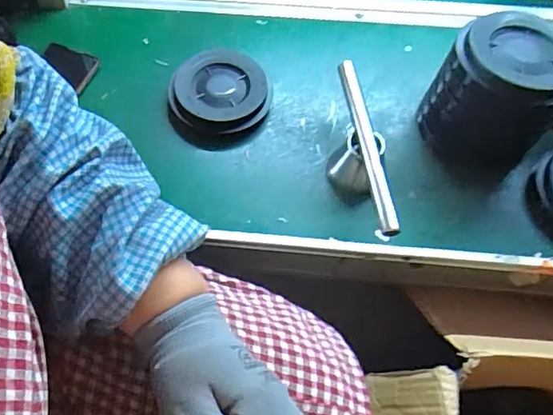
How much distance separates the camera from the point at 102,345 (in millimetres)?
356

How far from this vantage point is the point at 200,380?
0.29 meters

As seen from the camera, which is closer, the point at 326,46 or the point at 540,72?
the point at 540,72

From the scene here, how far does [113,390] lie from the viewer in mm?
352

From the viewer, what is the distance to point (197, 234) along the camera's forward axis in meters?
0.34

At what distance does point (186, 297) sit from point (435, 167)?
38.4cm

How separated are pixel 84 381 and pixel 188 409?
0.365 feet

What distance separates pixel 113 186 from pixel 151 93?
0.31 meters

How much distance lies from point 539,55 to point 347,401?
0.38 metres

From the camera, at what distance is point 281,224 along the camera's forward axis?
0.55 meters

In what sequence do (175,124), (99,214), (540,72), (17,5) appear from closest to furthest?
(99,214)
(540,72)
(175,124)
(17,5)

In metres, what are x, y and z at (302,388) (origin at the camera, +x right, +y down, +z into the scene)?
(0.016, 0.127, 0.380)

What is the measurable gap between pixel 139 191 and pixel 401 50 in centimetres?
47.9

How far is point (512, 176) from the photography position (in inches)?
23.81

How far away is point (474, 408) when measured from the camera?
0.71 m

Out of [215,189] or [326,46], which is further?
[326,46]

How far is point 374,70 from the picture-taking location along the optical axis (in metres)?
0.66

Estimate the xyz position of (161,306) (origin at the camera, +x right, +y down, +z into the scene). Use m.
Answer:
(-0.074, 0.062, 0.319)

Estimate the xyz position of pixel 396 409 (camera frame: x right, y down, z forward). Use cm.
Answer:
(11.6, 19.9, 54.7)

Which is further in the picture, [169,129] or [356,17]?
[356,17]

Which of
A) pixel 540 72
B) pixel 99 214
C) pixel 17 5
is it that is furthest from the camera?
pixel 17 5

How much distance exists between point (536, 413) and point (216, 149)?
505 mm

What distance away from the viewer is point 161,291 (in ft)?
1.05
